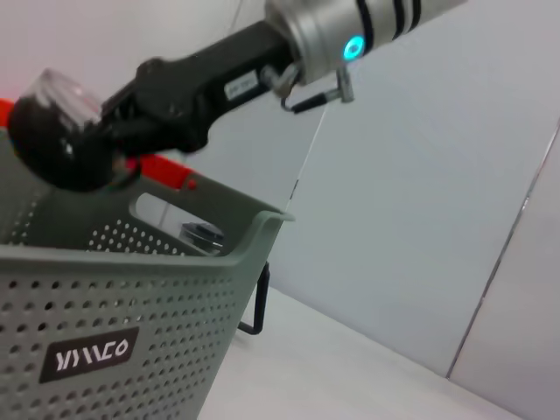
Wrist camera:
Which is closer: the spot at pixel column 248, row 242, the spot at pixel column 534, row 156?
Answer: The spot at pixel column 248, row 242
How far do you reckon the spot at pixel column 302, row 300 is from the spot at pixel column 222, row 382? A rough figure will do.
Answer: About 48 cm
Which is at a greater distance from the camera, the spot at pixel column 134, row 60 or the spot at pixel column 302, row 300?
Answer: The spot at pixel column 302, row 300
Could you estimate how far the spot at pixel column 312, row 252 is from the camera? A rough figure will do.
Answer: About 101 cm
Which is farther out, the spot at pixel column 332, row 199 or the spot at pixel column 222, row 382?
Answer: The spot at pixel column 332, row 199
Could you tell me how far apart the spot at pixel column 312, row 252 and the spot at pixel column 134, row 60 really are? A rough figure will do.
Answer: About 55 cm
